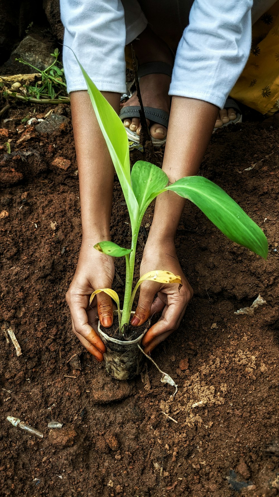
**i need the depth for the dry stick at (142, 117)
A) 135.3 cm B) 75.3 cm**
B

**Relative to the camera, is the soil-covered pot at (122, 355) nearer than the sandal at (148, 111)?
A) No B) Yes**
B

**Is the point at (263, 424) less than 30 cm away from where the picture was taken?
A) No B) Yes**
A

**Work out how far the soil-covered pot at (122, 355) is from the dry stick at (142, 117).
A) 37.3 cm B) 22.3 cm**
A

